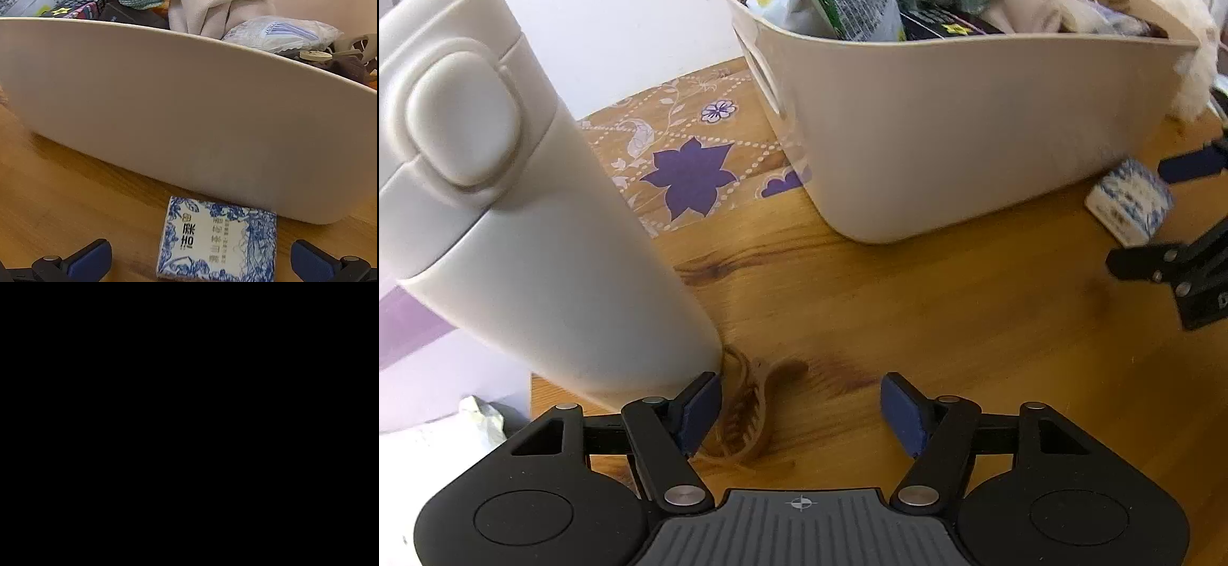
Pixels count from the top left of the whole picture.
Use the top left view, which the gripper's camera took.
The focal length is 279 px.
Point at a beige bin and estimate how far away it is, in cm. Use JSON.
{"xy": [207, 124], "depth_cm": 11.5}
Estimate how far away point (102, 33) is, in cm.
8.8
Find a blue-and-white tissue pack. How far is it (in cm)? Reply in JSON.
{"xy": [219, 247], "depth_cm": 14.2}
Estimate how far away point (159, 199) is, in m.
0.178
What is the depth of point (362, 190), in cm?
12.6
